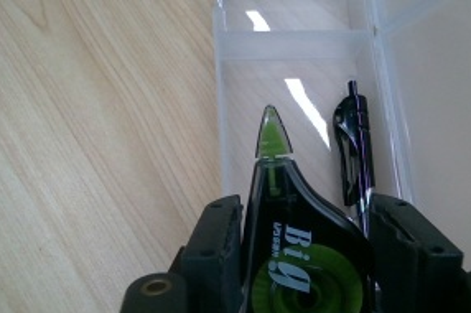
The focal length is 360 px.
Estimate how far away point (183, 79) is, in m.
0.166
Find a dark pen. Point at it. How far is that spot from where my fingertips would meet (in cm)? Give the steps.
Where the fingertips would meet: at (304, 218), depth ~ 11.2 cm
Dark pen: at (354, 152), depth ~ 16.1 cm
Forward = object depth - fingertip depth = 16.1 - 11.2 = 4.9 cm
Right of the fingertips ~ 2.7 cm
Down from the fingertips ~ -2.7 cm
Straight-line distance = sqrt(forward**2 + right**2 + down**2) = sqrt(4.9**2 + 2.7**2 + (-2.7)**2) = 6.2 cm
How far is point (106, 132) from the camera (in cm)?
15.7
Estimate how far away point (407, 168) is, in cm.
16.9
